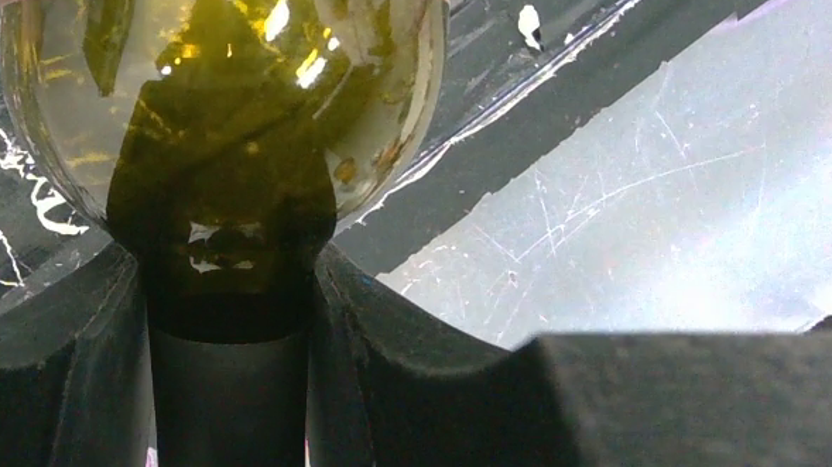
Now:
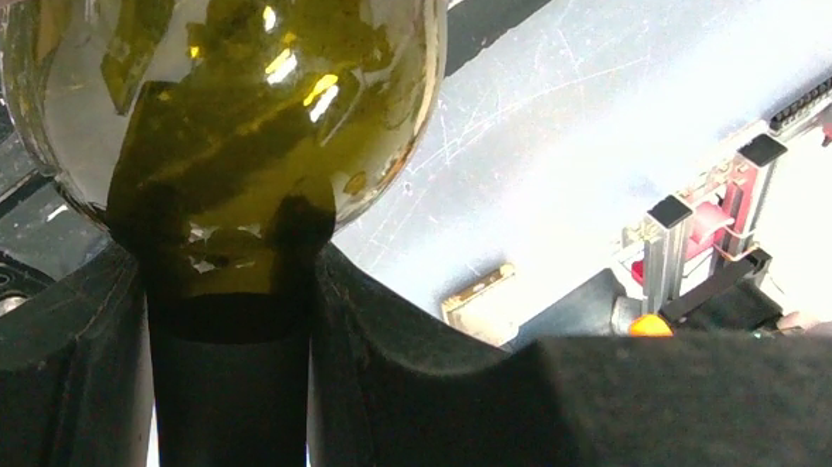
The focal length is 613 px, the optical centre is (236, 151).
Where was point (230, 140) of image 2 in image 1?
moved
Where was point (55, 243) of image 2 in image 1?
hidden
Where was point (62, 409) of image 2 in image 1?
on the gripper
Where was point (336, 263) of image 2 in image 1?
on the gripper
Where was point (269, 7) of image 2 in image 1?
moved
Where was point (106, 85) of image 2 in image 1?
moved
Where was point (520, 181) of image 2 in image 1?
[638, 280]
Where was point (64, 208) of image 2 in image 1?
hidden
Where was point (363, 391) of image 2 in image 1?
on the gripper
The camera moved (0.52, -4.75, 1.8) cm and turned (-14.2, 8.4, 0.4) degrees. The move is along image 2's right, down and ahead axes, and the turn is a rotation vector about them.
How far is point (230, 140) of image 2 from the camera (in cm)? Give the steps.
Same point in image 1: it moved, so can't triangulate
Estimated depth ≈ 8.8 cm
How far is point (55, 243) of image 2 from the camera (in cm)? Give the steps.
Same point in image 1: hidden, so can't triangulate
Estimated depth ≈ 33.4 cm
